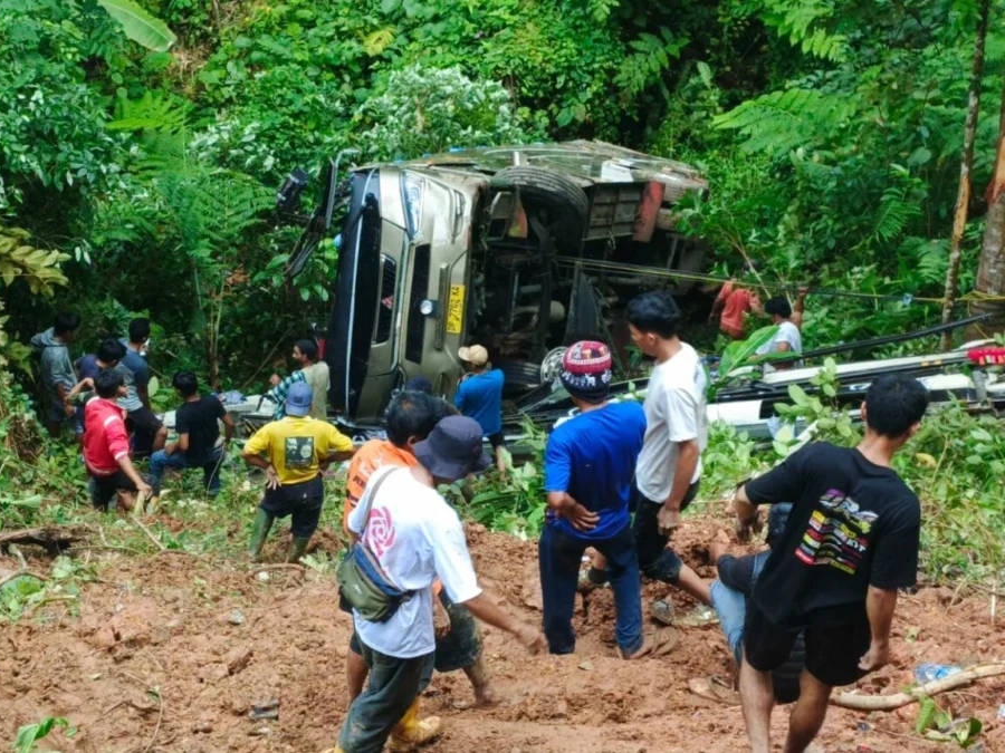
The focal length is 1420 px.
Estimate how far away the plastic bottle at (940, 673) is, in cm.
618.0
